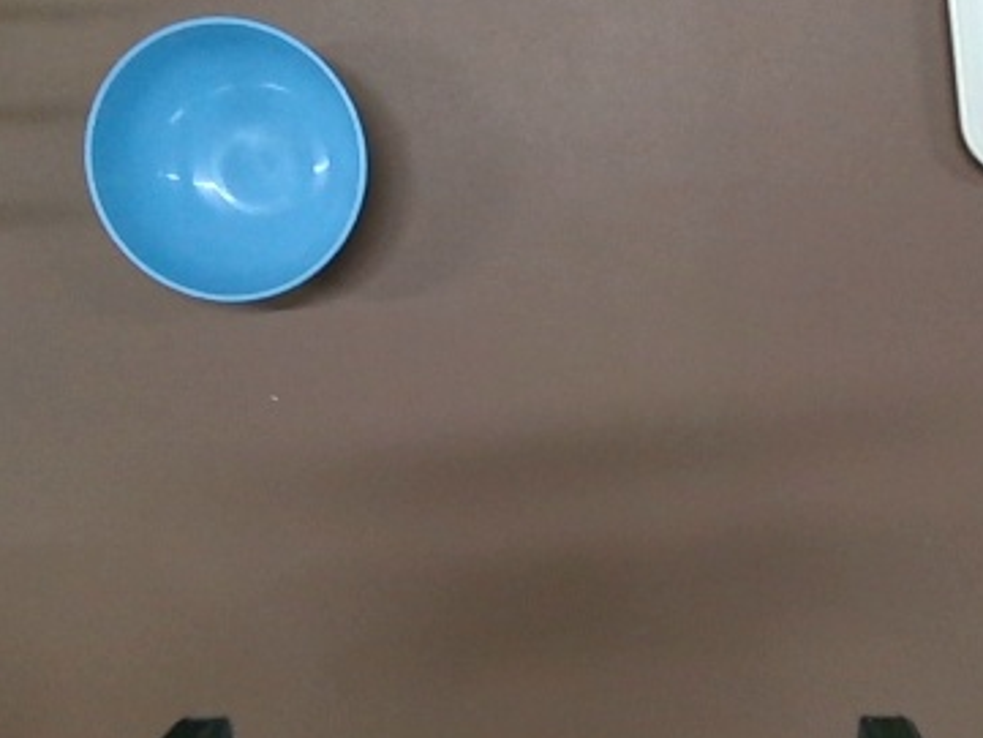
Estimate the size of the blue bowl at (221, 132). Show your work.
True size ≈ 13.9 cm
Opposite edges: (226, 17), (226, 300)
Size in the image = 300 − 17 = 283 px
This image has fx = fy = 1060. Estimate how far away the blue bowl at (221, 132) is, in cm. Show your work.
Depth = focal length × true size / size in the image = 1060 × 13.9 / 283 = 52.1 cm
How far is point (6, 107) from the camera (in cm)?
55.4
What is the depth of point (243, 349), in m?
0.570
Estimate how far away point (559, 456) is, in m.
0.577
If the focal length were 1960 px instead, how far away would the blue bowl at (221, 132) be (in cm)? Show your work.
Depth = focal length × true size / size in the image = 1960 × 13.9 / 283 = 96.3 cm
